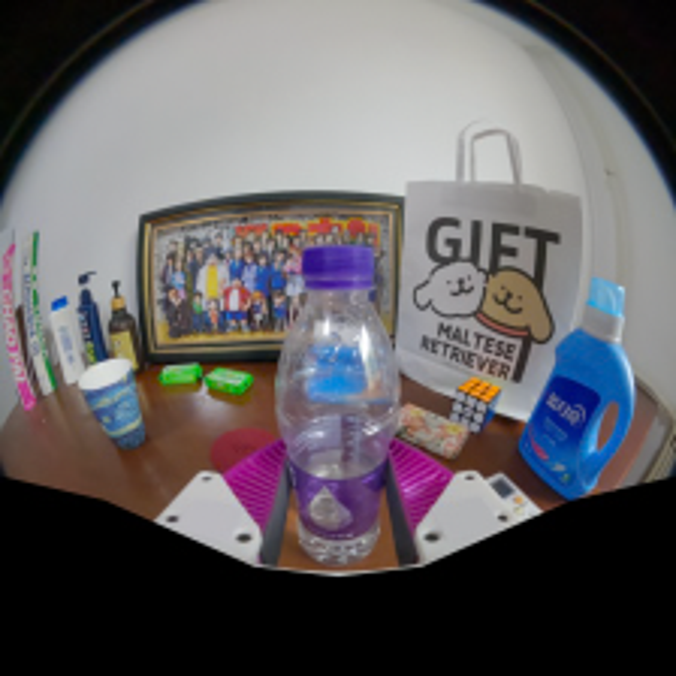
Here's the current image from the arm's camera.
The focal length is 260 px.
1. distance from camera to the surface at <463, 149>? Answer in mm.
290 mm, roughly.
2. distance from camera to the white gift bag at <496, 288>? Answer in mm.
317 mm, roughly.
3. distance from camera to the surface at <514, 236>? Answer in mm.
278 mm, roughly.
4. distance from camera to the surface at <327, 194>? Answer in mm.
475 mm, roughly.
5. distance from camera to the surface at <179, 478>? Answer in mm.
229 mm, roughly.
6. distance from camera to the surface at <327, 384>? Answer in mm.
94 mm, roughly.
